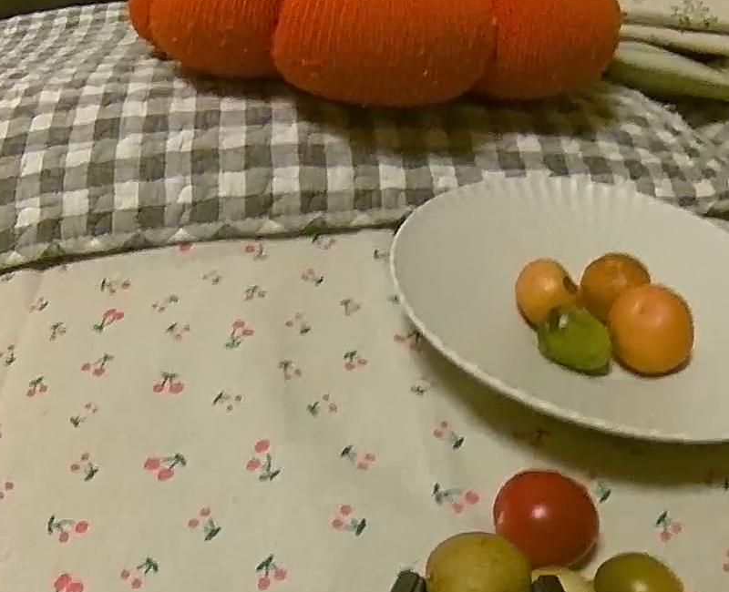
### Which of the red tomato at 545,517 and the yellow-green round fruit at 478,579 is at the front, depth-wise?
the yellow-green round fruit

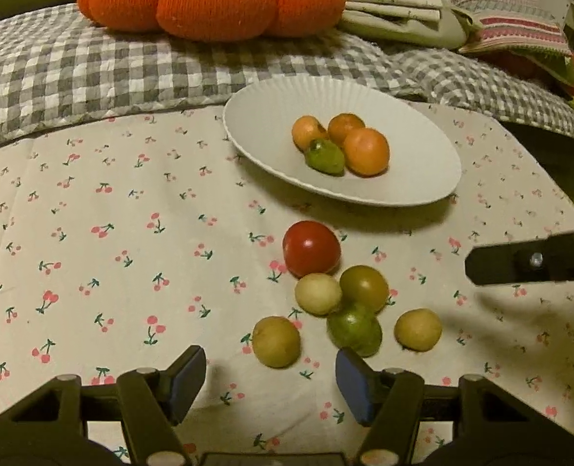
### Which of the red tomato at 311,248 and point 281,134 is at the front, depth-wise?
the red tomato at 311,248

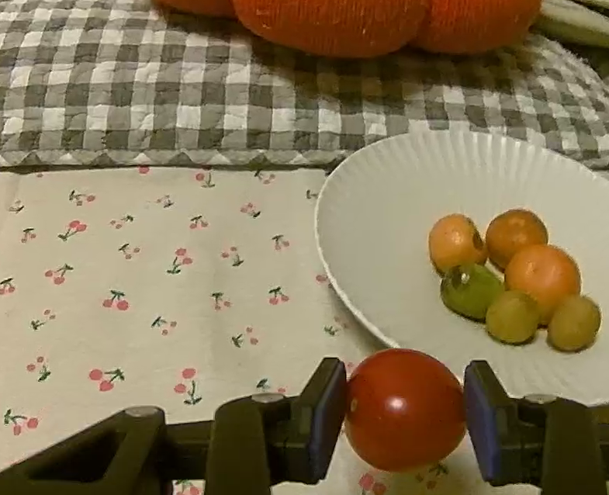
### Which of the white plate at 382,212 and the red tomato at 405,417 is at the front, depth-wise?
the red tomato

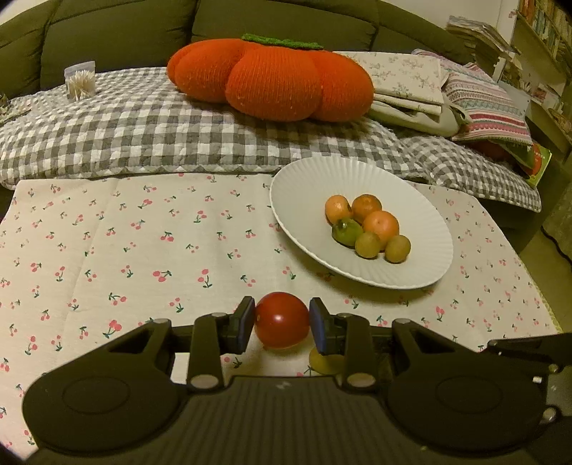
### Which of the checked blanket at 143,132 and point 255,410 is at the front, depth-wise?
point 255,410

